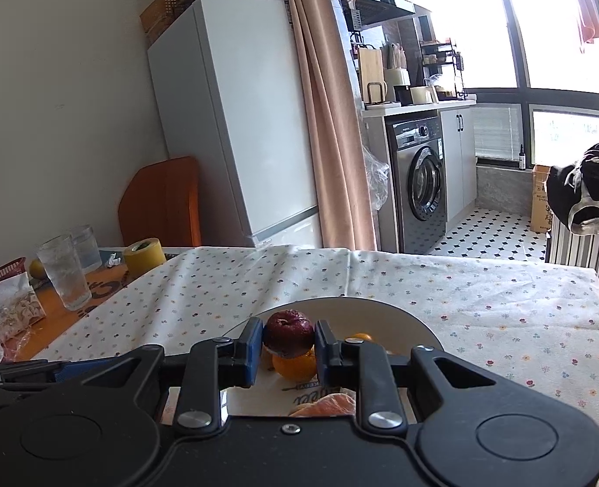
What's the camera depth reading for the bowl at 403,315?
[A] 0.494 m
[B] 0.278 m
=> B
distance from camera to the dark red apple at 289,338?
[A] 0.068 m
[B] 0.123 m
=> B
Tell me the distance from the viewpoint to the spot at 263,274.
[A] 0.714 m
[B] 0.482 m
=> B
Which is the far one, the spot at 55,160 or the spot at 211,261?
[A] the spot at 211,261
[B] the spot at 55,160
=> B
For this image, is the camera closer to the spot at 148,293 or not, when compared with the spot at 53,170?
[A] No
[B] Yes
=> B
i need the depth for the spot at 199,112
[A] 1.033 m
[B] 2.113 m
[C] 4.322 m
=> A
